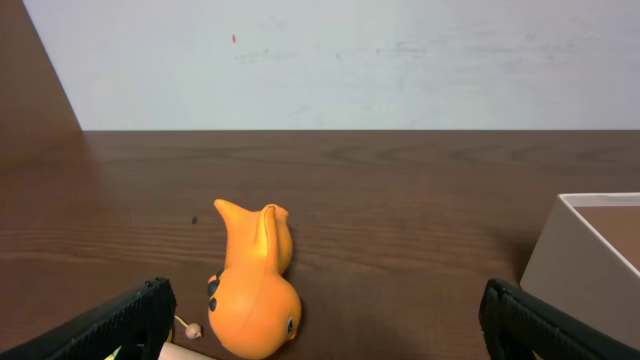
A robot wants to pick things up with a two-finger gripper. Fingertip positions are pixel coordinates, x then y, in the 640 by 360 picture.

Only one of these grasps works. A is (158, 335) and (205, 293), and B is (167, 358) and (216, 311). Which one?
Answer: B

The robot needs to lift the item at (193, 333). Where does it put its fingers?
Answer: [[183, 353], [202, 317]]

